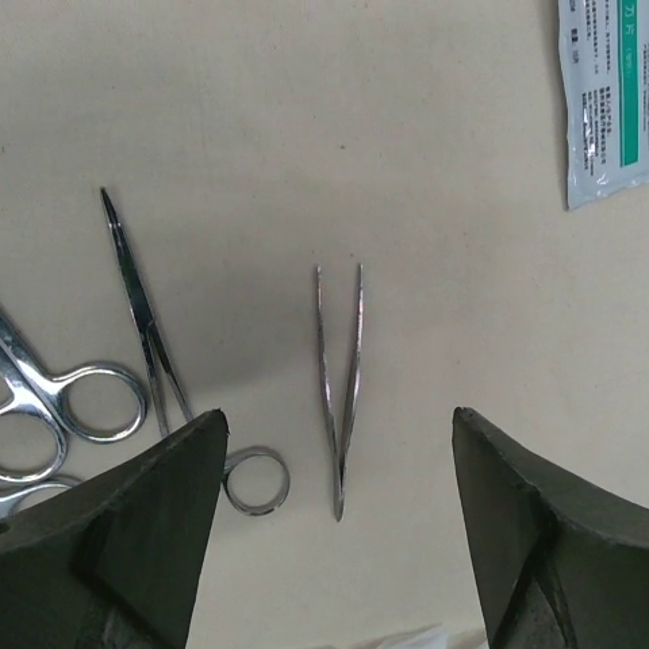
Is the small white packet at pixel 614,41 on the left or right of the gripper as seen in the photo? right
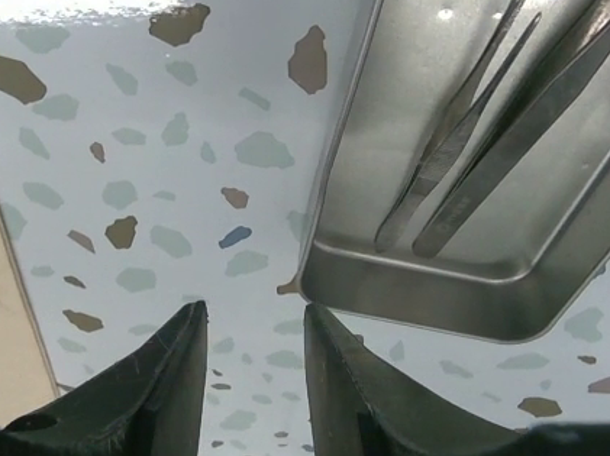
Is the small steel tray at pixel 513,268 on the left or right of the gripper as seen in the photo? right
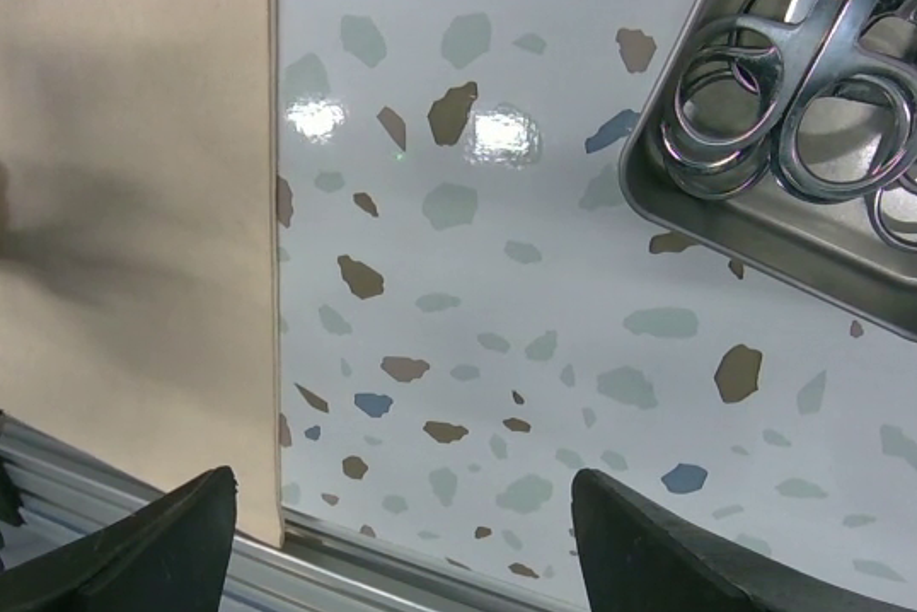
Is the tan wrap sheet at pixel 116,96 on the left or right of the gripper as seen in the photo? left
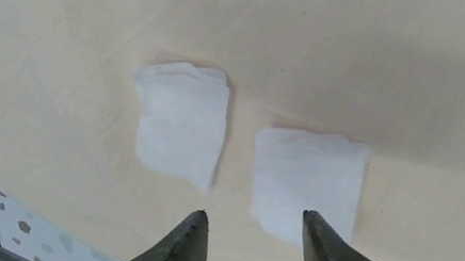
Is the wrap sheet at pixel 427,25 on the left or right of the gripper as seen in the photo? right
